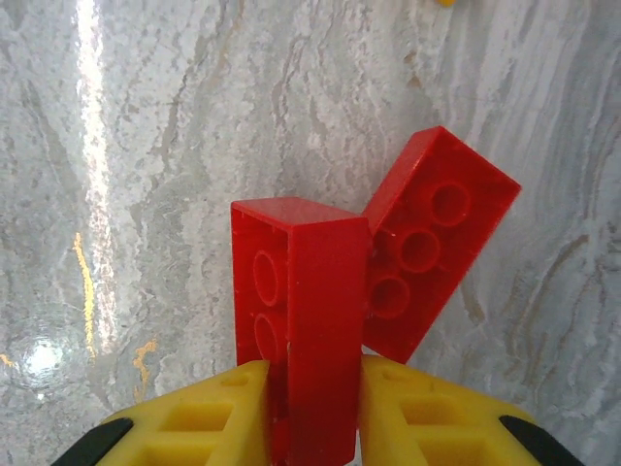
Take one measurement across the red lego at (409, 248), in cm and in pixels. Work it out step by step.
Actual span ≈ 5.5 cm
Opposite edges: (368, 312), (474, 151)
Span in pixels = √((474 - 368)² + (312 - 151)²) = 193 px
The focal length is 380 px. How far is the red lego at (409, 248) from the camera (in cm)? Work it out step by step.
Depth = focal length × actual span / span in pixels = 380 × 5.5 / 193 = 10.8 cm
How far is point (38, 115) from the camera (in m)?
0.110
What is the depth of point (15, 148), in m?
0.111
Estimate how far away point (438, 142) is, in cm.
10.6
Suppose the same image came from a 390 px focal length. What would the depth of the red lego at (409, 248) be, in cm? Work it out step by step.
Depth = focal length × actual span / span in pixels = 390 × 5.5 / 193 = 11.1 cm
